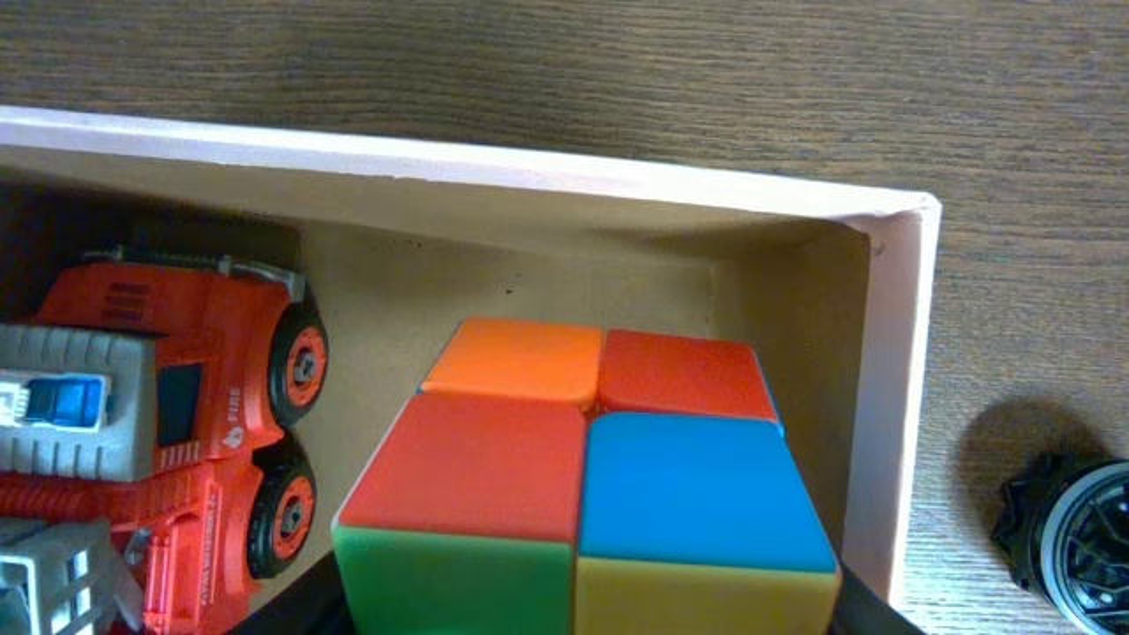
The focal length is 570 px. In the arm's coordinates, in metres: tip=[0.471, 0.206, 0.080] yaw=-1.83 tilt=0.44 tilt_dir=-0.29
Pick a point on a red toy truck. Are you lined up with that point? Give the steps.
Red toy truck: at (163, 364)
Going straight down, the gripper lands at: (558, 525)
Error right in the picture ≈ -0.082 m
Error up in the picture ≈ 0.024 m
Picture right, in the arm's axes = (cos(yaw), sin(yaw)) = (cos(-1.83), sin(-1.83)) = (-0.256, -0.967)
Picture up, in the arm's axes = (-sin(yaw), cos(yaw)) = (0.967, -0.256)
Move = error right * picture right + error up * picture up = -0.082 * (-0.256, -0.967) + 0.024 * (0.967, -0.256) = (0.044, 0.073) m
Goal = tip + move = (0.471, 0.206) + (0.044, 0.073) = (0.515, 0.279) m
Length of the move = sqrt(0.044^2 + 0.073^2) = 0.085 m
Lined up (within 0.02 m)? 0.085 >= 0.02, so no
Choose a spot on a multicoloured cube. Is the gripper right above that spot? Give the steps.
Multicoloured cube: at (487, 549)
Going straight down, the gripper lands at: (558, 525)
Error right in the picture ≈ -0.008 m
Error up in the picture ≈ 0.009 m, after correcting for the viewing angle (in raw pixels, the point is below the landing spot)
Picture right, in the arm's axes = (cos(yaw), sin(yaw)) = (cos(-1.83), sin(-1.83)) = (-0.256, -0.967)
Picture up, in the arm's axes = (-sin(yaw), cos(yaw)) = (0.967, -0.256)
Move = error right * picture right + error up * picture up = -0.008 * (-0.256, -0.967) + 0.009 * (0.967, -0.256) = (0.011, 0.005) m
Goal = tip + move = (0.471, 0.206) + (0.011, 0.005) = (0.482, 0.211) m
Length of the move = sqrt(0.011^2 + 0.005^2) = 0.012 m
Lined up (within 0.02 m)? 0.012 < 0.02, so yes
